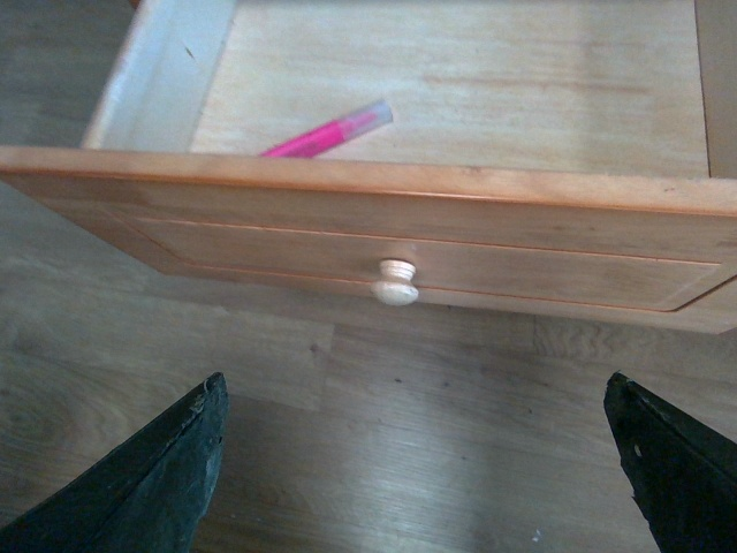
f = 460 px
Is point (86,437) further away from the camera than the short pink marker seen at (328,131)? Yes
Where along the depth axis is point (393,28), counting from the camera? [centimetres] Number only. 34
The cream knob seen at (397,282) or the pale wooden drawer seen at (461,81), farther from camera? pale wooden drawer
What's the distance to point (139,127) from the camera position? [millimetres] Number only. 275
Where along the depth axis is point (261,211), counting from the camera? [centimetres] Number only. 20
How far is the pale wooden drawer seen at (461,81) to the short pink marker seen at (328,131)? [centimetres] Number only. 10
